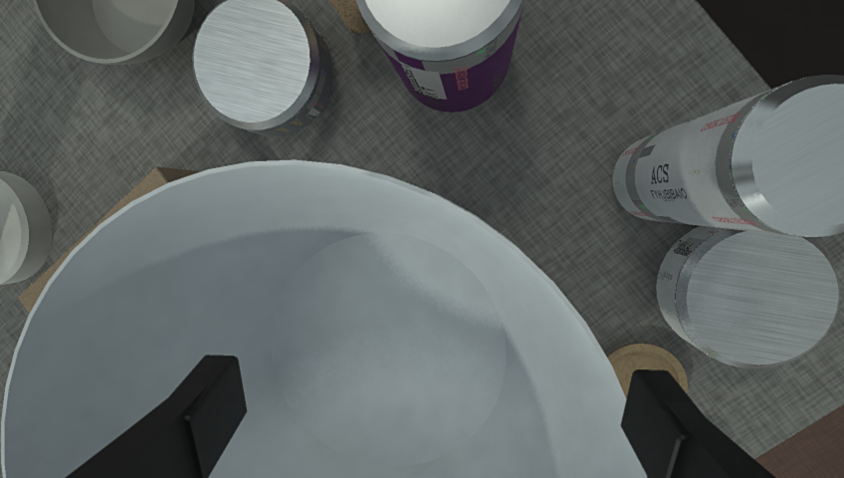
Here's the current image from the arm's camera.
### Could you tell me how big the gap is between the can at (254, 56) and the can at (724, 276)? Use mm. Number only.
244

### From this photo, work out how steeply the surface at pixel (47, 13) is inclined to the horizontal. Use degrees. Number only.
78

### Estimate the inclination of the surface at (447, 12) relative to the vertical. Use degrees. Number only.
90

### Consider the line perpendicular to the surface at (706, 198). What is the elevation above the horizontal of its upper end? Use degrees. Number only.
0

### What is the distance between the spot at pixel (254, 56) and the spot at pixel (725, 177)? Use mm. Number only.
255

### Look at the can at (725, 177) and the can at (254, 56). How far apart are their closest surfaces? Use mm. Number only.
194

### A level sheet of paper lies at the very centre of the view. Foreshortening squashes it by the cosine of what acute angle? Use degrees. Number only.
9

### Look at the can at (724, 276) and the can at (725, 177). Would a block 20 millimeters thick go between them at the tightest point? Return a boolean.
false

